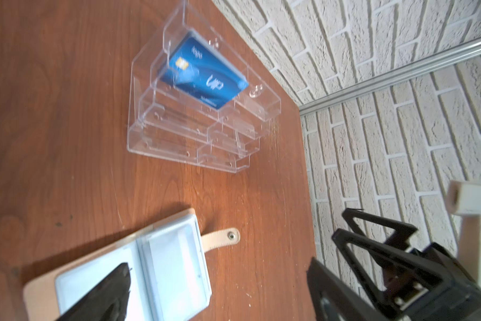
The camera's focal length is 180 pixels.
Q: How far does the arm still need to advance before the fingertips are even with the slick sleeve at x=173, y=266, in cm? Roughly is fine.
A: 6 cm
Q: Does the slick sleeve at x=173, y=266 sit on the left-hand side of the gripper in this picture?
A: yes
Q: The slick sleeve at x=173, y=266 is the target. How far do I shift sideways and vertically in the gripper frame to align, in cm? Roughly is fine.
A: 5 cm to the left; 9 cm down
